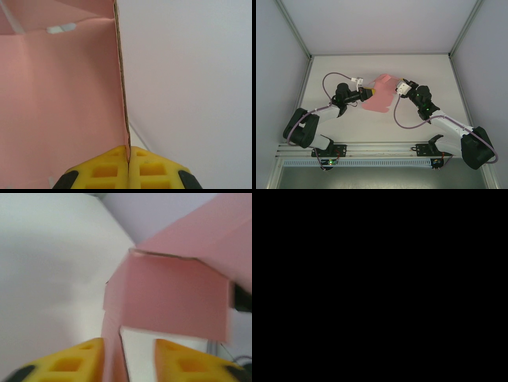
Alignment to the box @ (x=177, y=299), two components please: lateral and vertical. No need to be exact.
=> The end effector points straight at the box @ (x=177, y=299) after shifting 20 mm right and 29 mm up.
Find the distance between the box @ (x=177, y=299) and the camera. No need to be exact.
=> Measured from the camera, the box @ (x=177, y=299) is 82 mm away.
